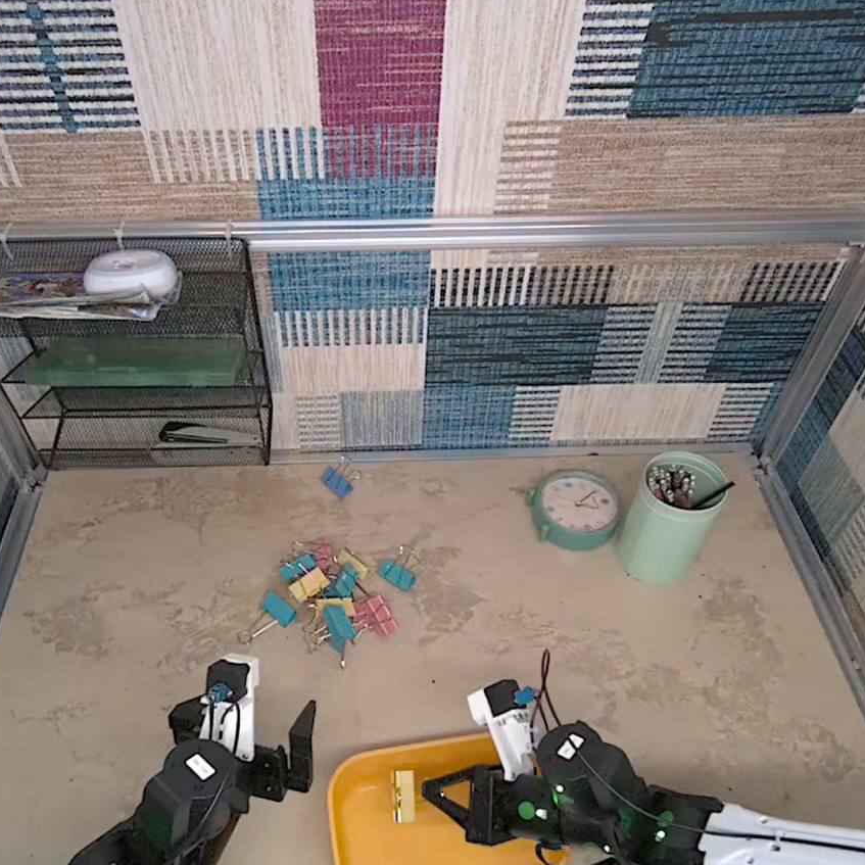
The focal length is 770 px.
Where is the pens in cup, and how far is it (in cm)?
(678, 487), 95.1 cm
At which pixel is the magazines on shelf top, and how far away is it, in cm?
(52, 293), 93.3 cm
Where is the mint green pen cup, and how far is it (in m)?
(664, 533), 0.990 m
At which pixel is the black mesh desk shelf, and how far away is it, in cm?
(142, 351), 109.1 cm
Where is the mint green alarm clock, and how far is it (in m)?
(569, 510), 1.125 m
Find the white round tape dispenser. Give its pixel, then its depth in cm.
(121, 275), 91.3 cm
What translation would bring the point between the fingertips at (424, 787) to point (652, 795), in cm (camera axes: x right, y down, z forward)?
18.7, -3.6, -12.8
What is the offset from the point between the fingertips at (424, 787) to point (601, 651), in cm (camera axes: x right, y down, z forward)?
24.3, -10.7, 20.9
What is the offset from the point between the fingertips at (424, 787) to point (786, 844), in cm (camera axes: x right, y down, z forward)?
24.2, -4.0, -24.0
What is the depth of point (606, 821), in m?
0.631
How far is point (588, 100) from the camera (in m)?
0.853
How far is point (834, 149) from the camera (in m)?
0.904
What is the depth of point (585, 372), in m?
1.165
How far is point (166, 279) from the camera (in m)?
0.901
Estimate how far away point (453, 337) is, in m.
1.107
